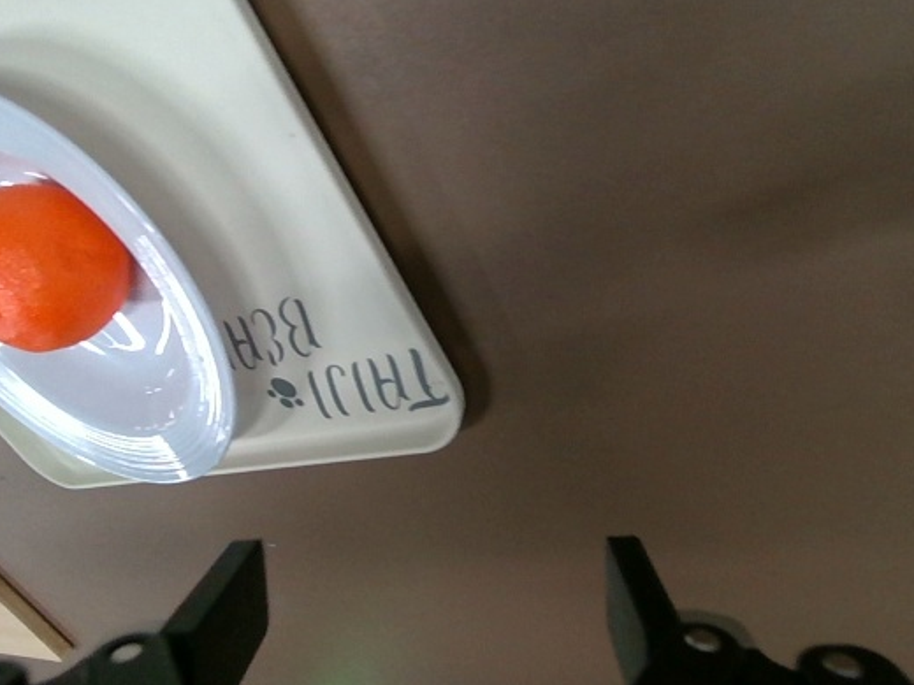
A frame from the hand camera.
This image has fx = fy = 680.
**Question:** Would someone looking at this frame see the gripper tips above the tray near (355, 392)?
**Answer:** no

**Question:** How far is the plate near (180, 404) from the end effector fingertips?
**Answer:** about 23.9 cm

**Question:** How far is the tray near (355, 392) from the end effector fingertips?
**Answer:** about 16.8 cm

